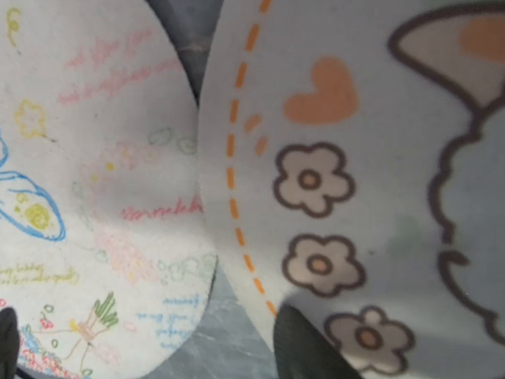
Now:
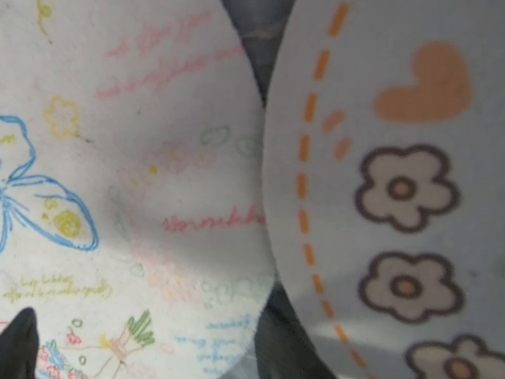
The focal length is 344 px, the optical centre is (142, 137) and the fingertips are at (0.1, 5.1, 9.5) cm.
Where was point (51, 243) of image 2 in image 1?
[24, 234]
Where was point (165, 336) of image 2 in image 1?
[127, 314]
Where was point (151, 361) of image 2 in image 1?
[115, 341]
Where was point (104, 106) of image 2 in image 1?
[66, 109]
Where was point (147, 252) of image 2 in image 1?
[109, 239]
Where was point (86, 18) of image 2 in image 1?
[48, 32]
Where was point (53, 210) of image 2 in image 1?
[25, 203]
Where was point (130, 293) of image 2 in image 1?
[95, 278]
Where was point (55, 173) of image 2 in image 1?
[25, 169]
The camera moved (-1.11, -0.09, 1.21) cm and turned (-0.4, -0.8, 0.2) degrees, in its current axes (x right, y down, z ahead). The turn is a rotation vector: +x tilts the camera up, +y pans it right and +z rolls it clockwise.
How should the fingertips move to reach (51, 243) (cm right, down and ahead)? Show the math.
Match in image 1: (24, 234)
Lens distortion: small
Corrected for the turn = (24, 234) rotated by (0.4, 0.8, -0.2) degrees = (30, 231)
Shift in x = 30 - 51 = -21 px
Pixels from centre = 30 - 142 = -112 px
Depth = (focal length * move right - pixels from centre * move ahead) / shift = (344 * (-1.11) - (-112) * 1.21) / (-21) = (-381.84 - (-135.52)) / (-21) = -246.32 / (-21) = 11.7 cm
Right of the camera: about -3.1 cm
Down from the camera: about 3.4 cm
From the fingertips = (right, down, depth) - fingertips = (-3.1, 3.4, 11.7) - (0.1, 5.1, 9.5) = (-3.2, -1.7, 2.2) cm
Would the fingertips close on that exact spot? no
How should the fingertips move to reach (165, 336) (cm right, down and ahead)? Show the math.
Match in image 1: (127, 314)
Lens distortion: small
Corrected for the turn = (127, 314) rotated by (0.4, 0.8, -0.2) degrees = (132, 311)
Shift in x = 132 - 165 = -33 px
Pixels from centre = 132 - 142 = -10 px
Depth = (focal length * move right - pixels from centre * move ahead) / shift = (344 * (-1.11) - (-10) * 1.21) / (-33) = (-381.84 - (-12.1)) / (-33) = -369.74 / (-33) = 11.2 cm
Right of the camera: about 0.7 cm
Down from the camera: about 6.0 cm
From the fingertips = (right, down, depth) - fingertips = (0.7, 6.0, 11.2) - (0.1, 5.1, 9.5) = (0.6, 0.9, 1.7) cm
Would the fingertips close on that exact spot? maybe
